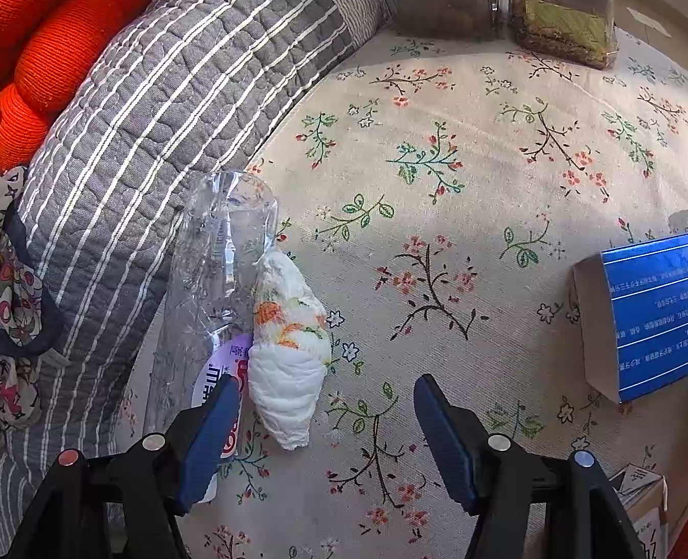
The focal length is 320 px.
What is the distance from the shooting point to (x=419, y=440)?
0.412 feet

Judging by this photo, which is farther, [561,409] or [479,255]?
[479,255]

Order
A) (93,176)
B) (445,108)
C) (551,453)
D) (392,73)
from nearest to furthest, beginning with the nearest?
(551,453) < (93,176) < (445,108) < (392,73)

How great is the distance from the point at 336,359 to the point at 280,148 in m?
0.150

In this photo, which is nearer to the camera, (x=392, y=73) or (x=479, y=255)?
(x=479, y=255)

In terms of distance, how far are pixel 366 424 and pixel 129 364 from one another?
8.26 inches

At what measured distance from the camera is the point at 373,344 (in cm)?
14.7

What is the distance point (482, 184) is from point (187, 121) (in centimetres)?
17.6

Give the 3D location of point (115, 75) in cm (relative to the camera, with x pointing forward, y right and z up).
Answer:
(13.1, -14.3, 13.7)

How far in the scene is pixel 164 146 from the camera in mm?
163

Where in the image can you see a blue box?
(671,315)

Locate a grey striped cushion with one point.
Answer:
(164, 95)

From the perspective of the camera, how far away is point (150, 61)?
13.2 cm

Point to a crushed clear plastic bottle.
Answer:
(215, 274)

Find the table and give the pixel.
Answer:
(481, 198)

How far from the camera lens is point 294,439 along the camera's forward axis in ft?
0.432

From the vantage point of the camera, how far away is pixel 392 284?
152mm

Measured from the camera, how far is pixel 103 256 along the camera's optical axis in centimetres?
16.4

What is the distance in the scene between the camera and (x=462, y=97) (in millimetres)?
171

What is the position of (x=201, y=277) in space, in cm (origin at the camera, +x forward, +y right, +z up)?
(14.2, -6.9, 0.1)

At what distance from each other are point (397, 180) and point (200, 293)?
11.9 cm
